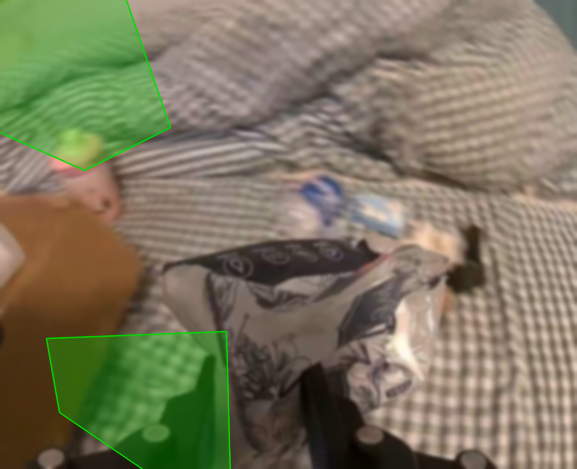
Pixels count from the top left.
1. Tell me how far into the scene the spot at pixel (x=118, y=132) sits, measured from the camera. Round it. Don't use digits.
Twenty inches.
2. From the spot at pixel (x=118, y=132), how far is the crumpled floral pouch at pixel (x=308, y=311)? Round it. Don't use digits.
Twenty-one inches.
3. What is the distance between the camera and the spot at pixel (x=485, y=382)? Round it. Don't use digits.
Eleven inches.
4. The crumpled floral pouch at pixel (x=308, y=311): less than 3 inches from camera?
No.
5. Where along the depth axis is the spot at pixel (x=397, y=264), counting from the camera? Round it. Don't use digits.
Five inches.
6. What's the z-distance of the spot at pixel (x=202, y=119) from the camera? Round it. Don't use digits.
Nineteen inches.
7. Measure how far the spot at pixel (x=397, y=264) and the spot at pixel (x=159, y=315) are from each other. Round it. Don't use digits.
Twelve inches.
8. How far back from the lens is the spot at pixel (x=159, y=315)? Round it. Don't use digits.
Fourteen inches.
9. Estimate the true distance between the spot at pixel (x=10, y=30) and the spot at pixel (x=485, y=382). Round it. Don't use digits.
Eighty-one inches.
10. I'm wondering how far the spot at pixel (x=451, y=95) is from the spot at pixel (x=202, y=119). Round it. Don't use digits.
Fourteen inches.
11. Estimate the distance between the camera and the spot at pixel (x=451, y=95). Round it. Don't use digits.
Sixteen inches.
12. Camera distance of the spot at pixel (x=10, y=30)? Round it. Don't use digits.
Forty-two inches.
